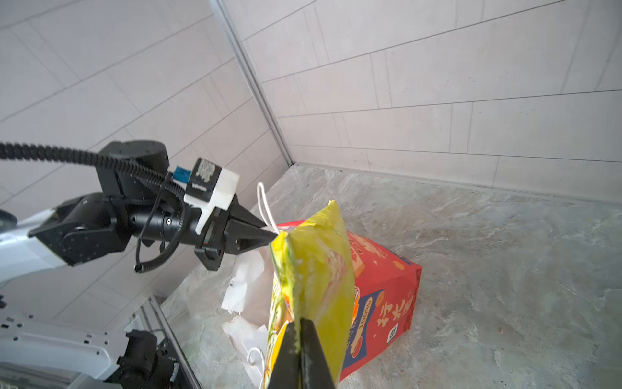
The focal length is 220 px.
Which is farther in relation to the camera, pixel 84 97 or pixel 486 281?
pixel 84 97

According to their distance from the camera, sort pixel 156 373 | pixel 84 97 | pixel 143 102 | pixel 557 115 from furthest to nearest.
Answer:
1. pixel 143 102
2. pixel 84 97
3. pixel 156 373
4. pixel 557 115

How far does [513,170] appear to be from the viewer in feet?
1.620

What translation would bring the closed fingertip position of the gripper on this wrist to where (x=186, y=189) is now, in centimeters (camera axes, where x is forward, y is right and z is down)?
(12.3, -11.2, -6.9)

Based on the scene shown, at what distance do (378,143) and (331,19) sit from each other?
327 mm

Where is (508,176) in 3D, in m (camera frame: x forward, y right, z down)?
(0.506, 0.486, -0.072)

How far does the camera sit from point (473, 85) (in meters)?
0.442

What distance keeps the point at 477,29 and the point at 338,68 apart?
306 millimetres

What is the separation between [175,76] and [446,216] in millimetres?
862

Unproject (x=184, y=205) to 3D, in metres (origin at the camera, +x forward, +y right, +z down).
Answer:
(0.242, -0.127, -0.004)

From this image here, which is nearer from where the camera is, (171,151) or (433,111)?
(433,111)

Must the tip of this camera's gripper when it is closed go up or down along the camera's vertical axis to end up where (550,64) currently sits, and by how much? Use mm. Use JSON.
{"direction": "up", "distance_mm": 276}

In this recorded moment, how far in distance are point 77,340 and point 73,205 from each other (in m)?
0.263

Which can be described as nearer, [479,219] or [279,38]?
[479,219]

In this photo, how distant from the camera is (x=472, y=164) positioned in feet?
1.775

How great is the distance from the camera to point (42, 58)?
511 mm

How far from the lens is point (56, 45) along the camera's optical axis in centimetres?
52.0

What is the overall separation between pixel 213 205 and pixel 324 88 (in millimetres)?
585

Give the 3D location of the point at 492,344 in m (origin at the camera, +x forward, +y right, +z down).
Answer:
(0.345, 0.307, 0.200)

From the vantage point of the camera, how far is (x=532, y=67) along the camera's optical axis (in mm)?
377

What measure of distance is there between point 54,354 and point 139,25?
747 mm

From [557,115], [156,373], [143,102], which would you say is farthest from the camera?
[143,102]

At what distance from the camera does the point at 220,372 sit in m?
0.489

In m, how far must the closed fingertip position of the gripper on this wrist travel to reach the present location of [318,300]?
0.016

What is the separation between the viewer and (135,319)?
0.715m

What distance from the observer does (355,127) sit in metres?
0.692

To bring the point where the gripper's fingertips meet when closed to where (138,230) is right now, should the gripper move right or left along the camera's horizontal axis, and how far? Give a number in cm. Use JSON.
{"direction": "left", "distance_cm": 21.2}
